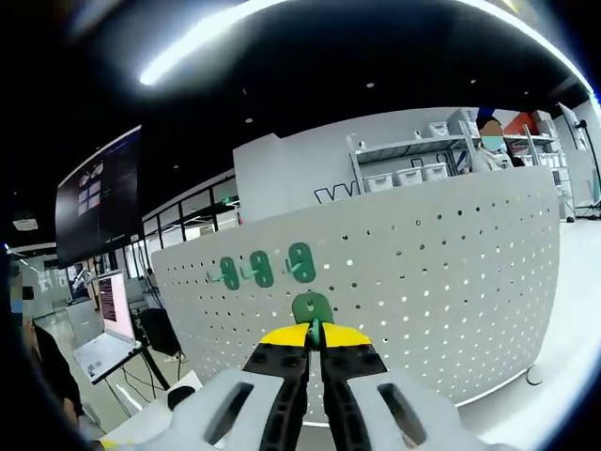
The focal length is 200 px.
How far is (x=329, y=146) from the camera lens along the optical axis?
270.0cm

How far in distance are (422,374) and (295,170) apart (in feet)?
9.417

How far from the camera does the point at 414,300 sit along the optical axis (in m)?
0.186

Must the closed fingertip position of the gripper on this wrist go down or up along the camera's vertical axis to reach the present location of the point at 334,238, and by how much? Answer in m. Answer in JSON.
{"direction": "up", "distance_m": 0.048}

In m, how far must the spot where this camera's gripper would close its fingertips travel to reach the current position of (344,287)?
0.081

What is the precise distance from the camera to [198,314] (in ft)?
0.886

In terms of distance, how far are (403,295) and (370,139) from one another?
2838 mm

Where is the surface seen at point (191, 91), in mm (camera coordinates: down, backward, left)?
(-1578, -1519, 1375)

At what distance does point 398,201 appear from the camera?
0.185 metres

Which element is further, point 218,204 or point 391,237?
point 218,204

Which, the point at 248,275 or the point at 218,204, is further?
the point at 218,204

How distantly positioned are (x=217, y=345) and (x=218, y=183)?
4054 millimetres

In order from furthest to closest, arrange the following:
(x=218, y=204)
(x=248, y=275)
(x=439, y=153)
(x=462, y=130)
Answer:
1. (x=218, y=204)
2. (x=439, y=153)
3. (x=462, y=130)
4. (x=248, y=275)

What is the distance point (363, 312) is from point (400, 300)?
0.042 m

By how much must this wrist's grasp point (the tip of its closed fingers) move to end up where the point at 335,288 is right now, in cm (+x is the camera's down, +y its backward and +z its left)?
(0.7, -8.0, -1.4)

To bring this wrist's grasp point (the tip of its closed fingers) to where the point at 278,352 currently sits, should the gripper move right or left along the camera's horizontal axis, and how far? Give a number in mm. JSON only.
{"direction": "left", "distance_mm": 25}

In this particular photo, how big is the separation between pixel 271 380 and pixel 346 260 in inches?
6.29

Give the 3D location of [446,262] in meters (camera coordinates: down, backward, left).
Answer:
(0.034, -0.175, -0.143)

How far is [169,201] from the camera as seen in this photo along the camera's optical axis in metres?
4.005

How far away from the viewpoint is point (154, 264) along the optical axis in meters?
0.299

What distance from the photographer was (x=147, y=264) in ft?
11.838

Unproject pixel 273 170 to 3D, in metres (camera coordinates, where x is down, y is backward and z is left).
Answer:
(-0.893, -2.821, 0.573)

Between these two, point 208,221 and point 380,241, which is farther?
point 208,221

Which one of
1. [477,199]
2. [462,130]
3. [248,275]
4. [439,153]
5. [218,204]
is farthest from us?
[218,204]

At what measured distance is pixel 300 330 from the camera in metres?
0.094

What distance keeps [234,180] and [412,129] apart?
10.862 ft

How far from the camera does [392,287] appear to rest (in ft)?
0.629
